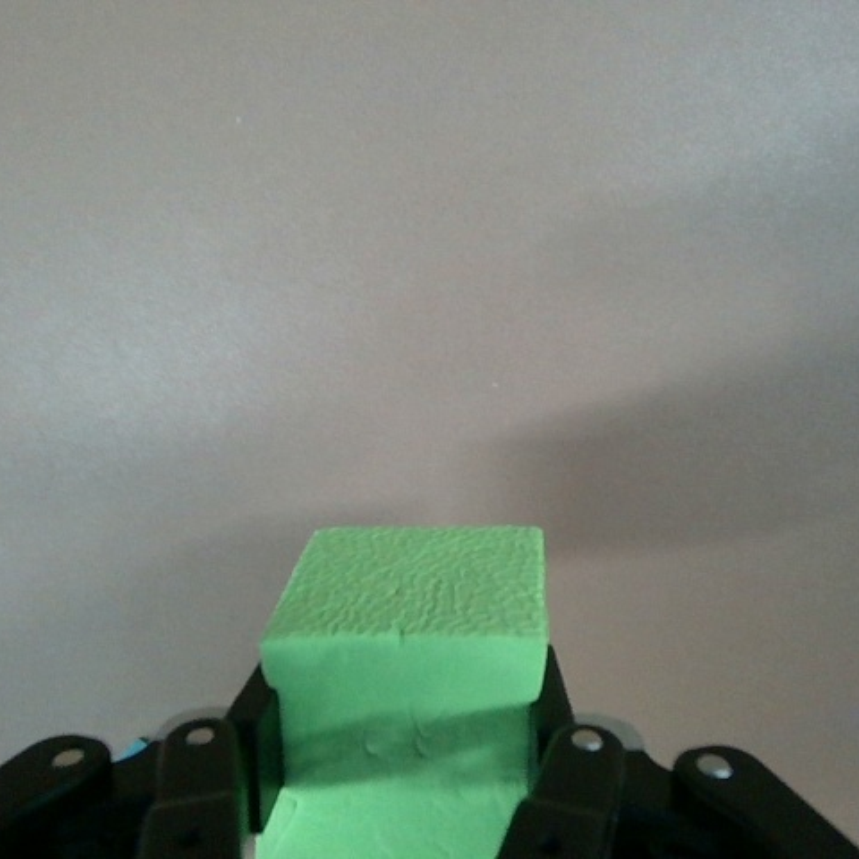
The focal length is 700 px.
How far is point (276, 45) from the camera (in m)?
0.259
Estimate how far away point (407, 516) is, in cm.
29.8
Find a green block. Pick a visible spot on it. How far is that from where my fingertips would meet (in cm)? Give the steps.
Where the fingertips would meet: at (411, 699), depth ≈ 16.4 cm
Green block: at (407, 636), depth ≈ 12.9 cm
Ahead = object depth - fingertip depth = 12.9 - 16.4 = -3.5 cm
Right of the fingertips ≈ 0.1 cm
Down from the fingertips ≈ -2.5 cm
Distance = √(ahead² + right² + down²) = √((-3.5)² + 0.1² + (-2.5)²) = 4.3 cm
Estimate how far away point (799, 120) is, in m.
0.257
